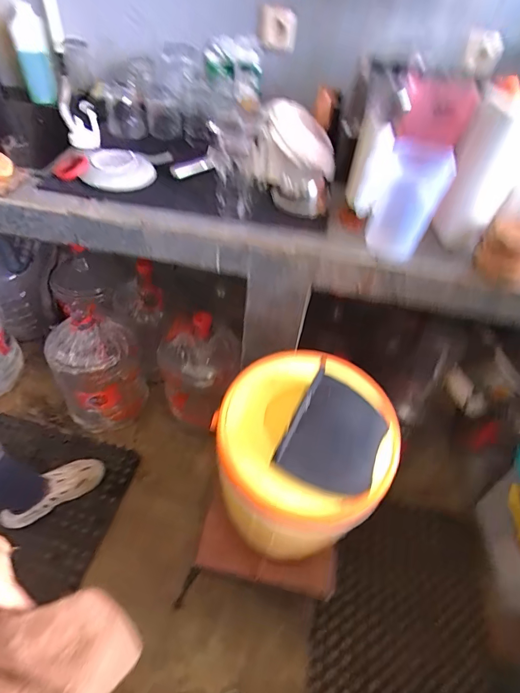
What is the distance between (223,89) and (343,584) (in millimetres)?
1498

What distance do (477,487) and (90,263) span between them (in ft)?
5.253

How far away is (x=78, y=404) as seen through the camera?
1395mm

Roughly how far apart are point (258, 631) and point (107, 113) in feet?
4.868

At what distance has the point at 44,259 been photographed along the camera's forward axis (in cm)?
153.4

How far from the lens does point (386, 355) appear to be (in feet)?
4.017

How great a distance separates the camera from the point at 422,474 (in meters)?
1.442

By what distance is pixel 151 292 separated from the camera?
1363 mm

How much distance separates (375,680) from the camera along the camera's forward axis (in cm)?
106.9

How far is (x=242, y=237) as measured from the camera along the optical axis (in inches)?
30.07

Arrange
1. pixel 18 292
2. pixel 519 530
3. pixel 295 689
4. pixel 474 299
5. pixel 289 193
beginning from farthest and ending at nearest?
pixel 18 292 → pixel 519 530 → pixel 295 689 → pixel 289 193 → pixel 474 299

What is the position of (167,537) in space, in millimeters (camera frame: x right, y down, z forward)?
(-287, 594, 1207)

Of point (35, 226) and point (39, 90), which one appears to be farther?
point (39, 90)

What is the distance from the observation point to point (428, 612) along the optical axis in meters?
1.162

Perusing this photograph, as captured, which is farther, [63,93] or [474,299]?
[63,93]

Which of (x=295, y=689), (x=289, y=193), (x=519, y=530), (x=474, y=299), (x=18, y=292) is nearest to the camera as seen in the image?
(x=474, y=299)

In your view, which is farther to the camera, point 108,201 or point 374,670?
point 374,670

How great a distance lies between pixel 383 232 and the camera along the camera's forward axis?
818 millimetres

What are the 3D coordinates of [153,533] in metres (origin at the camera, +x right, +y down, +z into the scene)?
(-0.332, 0.585, 1.214)

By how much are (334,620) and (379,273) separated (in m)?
1.032

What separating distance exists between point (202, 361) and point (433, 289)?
76.0 centimetres

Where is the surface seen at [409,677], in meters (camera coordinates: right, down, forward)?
(0.417, 0.922, 1.081)

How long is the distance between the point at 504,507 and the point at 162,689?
112.6cm
